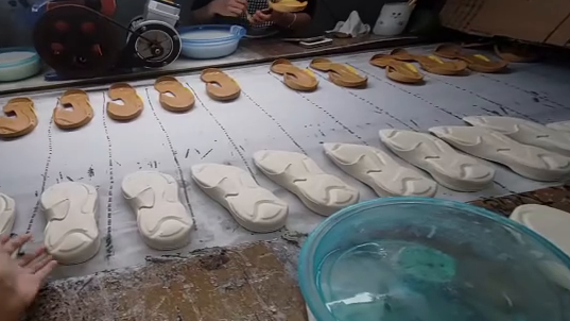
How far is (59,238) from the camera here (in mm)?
383

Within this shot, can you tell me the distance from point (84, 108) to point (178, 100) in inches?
9.74

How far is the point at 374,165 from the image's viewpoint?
67.0cm

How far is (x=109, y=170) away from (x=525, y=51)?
52.10 inches

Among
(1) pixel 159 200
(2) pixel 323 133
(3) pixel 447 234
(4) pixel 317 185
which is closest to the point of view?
(3) pixel 447 234

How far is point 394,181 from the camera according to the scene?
0.622 m

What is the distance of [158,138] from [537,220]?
24.74 inches

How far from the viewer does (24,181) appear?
20.51 inches

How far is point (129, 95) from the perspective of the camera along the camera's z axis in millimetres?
901

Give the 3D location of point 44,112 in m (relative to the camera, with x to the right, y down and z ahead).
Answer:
(-0.598, -0.177, 0.757)

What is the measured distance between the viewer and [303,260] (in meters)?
0.333

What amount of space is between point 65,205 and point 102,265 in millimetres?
148

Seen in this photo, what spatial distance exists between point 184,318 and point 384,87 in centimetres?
96.0

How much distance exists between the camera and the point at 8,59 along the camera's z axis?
909 mm

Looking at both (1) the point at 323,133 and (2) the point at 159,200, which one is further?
(1) the point at 323,133

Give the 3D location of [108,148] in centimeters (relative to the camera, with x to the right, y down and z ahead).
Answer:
(-36.4, -4.1, 65.7)

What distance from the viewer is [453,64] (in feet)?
4.177

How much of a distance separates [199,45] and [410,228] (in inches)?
38.77

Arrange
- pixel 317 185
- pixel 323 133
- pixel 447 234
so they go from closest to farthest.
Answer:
pixel 447 234
pixel 317 185
pixel 323 133

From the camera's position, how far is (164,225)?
43.3 cm

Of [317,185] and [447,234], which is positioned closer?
[447,234]

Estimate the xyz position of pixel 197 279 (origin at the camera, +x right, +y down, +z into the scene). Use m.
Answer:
(-0.097, 0.183, 0.367)

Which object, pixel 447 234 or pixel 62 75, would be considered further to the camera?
pixel 62 75
